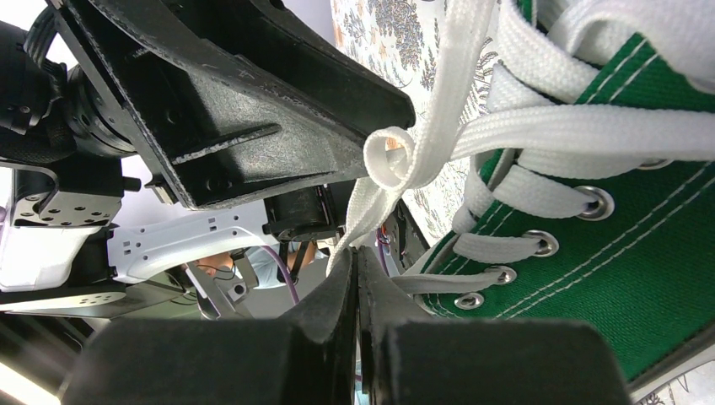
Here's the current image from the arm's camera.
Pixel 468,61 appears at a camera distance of 3.4 inches.
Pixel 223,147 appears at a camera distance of 5.4 inches.
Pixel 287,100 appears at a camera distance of 4.7 inches.
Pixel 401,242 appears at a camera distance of 16.8 inches.
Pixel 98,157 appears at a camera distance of 9.0 inches.
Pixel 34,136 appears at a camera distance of 7.5 inches.
